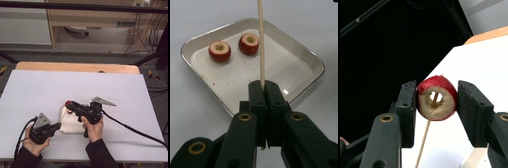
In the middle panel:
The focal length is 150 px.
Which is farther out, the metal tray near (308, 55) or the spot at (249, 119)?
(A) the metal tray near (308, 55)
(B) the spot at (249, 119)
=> (A)
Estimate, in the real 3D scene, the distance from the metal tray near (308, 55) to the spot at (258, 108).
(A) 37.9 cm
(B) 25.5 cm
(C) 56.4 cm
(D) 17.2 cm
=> (D)
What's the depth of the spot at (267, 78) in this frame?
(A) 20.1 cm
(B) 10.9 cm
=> (A)
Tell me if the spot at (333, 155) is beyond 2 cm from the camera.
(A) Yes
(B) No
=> (A)
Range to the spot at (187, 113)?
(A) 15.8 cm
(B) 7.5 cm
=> (A)
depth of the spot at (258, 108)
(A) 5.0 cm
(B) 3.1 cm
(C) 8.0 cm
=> (C)
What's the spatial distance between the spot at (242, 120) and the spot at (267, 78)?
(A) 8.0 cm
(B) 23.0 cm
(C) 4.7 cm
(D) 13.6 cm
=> (D)
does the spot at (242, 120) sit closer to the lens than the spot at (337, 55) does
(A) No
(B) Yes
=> (B)
